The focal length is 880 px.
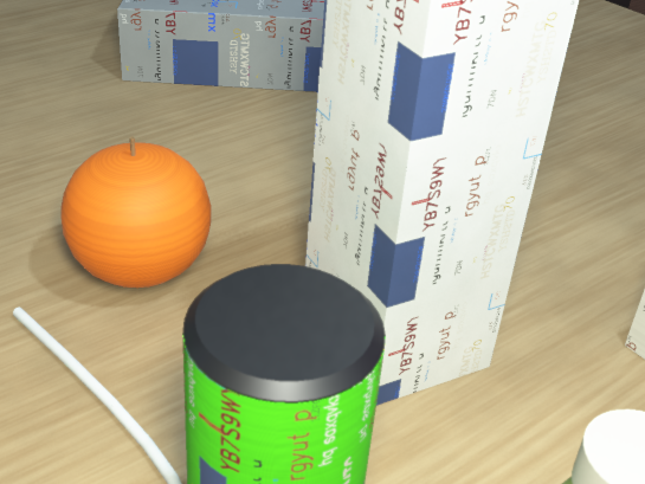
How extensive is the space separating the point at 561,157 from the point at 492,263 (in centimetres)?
25.4

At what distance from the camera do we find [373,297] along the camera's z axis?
397 mm

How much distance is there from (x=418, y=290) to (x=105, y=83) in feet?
1.284

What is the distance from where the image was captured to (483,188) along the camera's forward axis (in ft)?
1.232

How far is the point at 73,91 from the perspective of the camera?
67.2cm

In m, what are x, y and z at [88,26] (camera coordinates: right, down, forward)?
(-0.209, -0.192, 0.776)

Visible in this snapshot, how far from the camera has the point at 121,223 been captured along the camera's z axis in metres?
0.437

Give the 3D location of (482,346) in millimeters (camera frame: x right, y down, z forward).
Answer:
(78, 51, 440)

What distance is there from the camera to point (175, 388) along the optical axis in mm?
425

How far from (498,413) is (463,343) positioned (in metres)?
0.037

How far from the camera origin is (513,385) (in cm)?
44.5

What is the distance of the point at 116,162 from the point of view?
17.70 inches

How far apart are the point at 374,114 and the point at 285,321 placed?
11.2 centimetres

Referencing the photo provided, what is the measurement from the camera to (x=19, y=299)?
46.9cm

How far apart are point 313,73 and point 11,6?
1.045 feet

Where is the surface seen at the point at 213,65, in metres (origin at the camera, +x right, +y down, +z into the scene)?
(-0.085, -0.137, 0.683)

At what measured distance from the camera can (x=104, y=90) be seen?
676 mm
